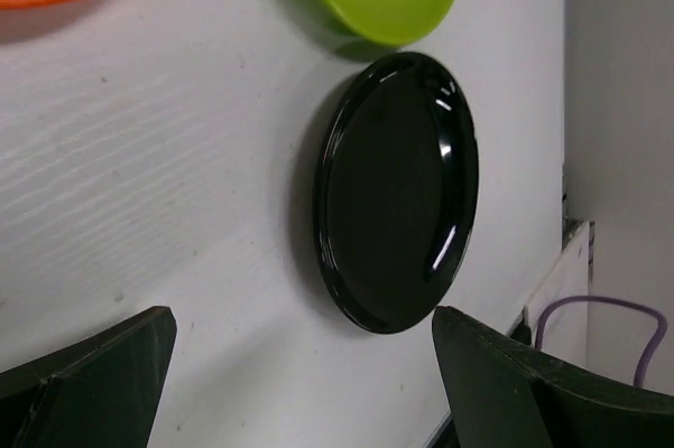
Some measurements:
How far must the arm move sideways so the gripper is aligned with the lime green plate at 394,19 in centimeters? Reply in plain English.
From here, 4.3 centimeters right.

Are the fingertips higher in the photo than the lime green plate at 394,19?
No.

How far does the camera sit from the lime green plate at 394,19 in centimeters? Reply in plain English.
Its depth is about 20.9 centimeters.

